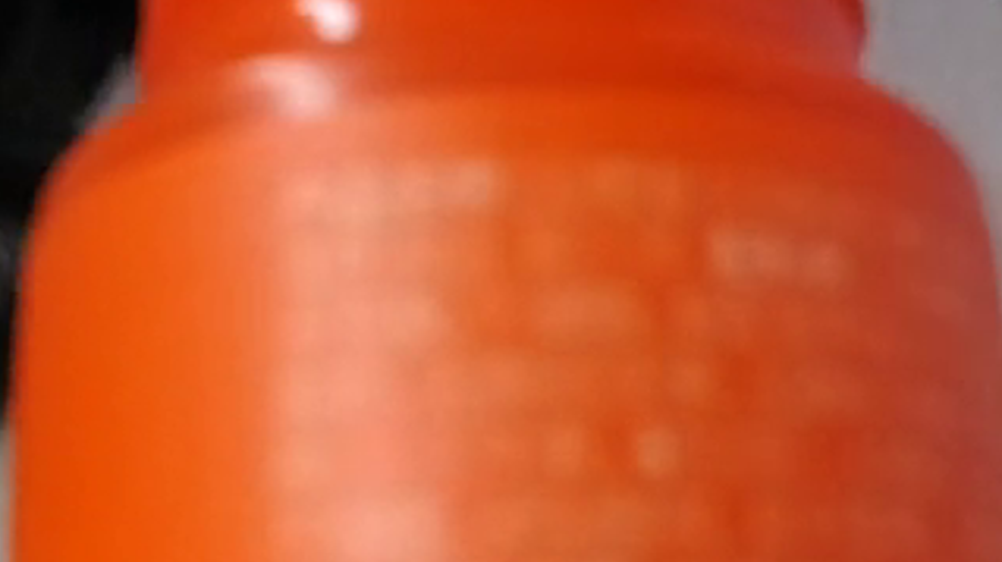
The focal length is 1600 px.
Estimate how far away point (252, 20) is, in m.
0.074
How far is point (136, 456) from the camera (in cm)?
6.2
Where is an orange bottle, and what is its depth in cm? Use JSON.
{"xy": [519, 453], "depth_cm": 5.6}
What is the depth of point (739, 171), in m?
0.063
